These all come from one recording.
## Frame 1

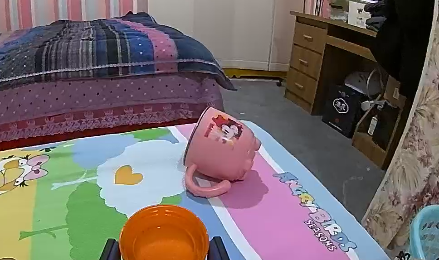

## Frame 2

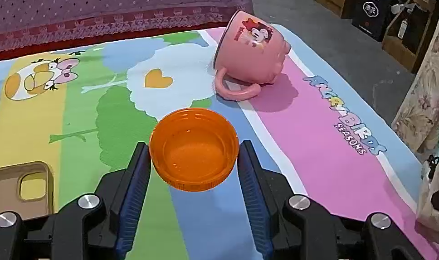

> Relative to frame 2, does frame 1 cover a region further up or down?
Up.
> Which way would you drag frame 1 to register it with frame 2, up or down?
Up.
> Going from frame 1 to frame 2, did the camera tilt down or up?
Down.
